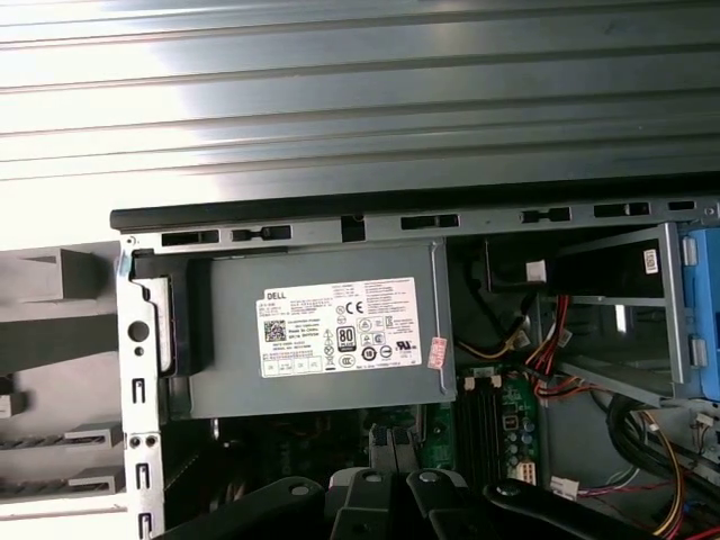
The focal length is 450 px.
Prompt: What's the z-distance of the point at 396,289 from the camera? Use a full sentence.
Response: The depth of the point at 396,289 is 8.5 inches.

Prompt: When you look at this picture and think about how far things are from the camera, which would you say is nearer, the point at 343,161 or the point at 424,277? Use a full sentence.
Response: Of the point at 343,161 and the point at 424,277, the shallower in depth is the point at 424,277.

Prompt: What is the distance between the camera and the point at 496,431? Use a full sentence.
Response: The range from the camera to the point at 496,431 is 13.7 inches.

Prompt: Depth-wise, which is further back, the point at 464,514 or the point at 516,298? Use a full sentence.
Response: When the point at 464,514 and the point at 516,298 are compared by camera distance, the farther is the point at 516,298.

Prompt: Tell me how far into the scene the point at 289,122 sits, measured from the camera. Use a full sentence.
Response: The estimated depth of the point at 289,122 from the camera is 15.0 inches.

